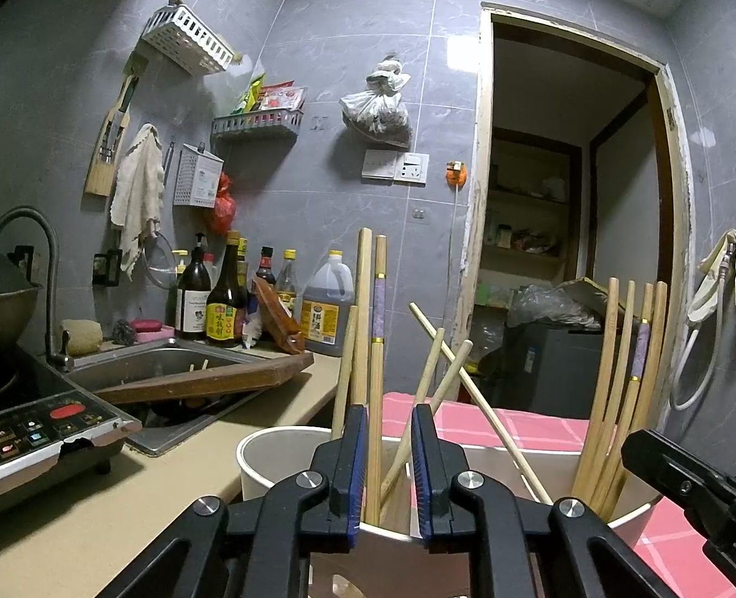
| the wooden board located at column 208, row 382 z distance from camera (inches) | 14.2 |
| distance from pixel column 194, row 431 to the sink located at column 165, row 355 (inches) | 16.3 |
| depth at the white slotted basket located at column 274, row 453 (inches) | 5.3 |
